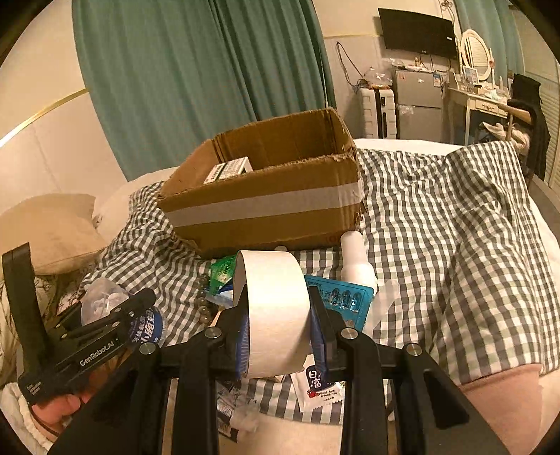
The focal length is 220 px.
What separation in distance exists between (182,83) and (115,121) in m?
0.625

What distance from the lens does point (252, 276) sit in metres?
0.102

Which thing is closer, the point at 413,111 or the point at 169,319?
the point at 169,319

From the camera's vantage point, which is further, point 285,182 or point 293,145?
point 293,145

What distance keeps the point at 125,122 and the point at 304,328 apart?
127.7cm

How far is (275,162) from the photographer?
46.5 cm

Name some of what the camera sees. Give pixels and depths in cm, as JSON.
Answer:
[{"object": "white bottle", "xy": [355, 261], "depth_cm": 25.2}, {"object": "blue blister pack", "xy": [343, 297], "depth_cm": 22.5}, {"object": "tub", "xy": [103, 300], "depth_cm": 16.4}]

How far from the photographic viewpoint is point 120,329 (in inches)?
4.52

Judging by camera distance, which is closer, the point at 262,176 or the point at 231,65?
the point at 262,176

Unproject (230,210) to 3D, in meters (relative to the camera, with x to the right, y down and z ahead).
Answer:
(-0.062, -0.022, 0.273)

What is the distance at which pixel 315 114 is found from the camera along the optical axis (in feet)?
1.250

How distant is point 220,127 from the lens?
1719mm

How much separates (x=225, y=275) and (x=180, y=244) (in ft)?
0.712

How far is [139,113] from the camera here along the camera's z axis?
92.0 centimetres

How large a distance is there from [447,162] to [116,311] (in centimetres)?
55.7

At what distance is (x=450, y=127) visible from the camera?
141.5cm

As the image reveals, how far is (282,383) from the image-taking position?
191 mm

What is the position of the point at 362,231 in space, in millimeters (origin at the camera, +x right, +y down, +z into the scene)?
(127, 6, 323)
